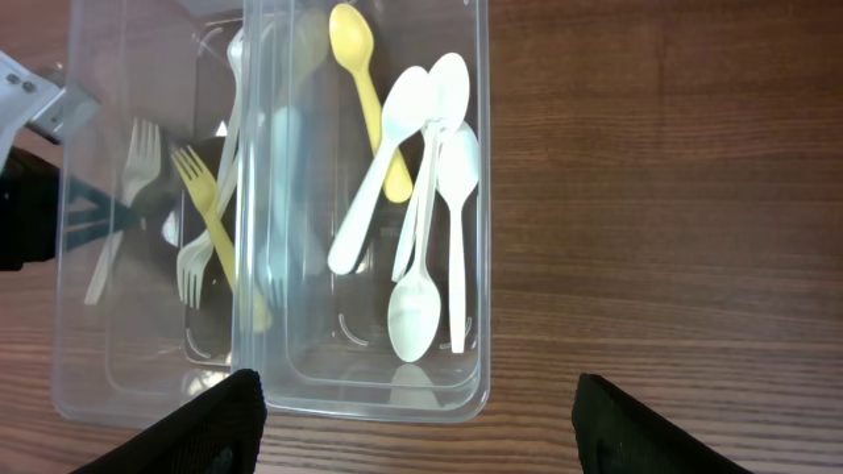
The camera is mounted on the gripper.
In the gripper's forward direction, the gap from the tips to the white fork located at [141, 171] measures 0.288 meters.
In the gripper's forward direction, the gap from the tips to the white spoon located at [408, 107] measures 0.243 meters.
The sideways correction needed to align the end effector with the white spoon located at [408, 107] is 0.008 meters left.
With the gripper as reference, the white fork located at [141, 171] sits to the left.
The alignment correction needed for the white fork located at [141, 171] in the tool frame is 0.244 meters left and 0.032 meters down.
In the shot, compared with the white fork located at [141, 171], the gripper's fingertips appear lower.
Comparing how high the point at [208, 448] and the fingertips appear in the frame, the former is lower.
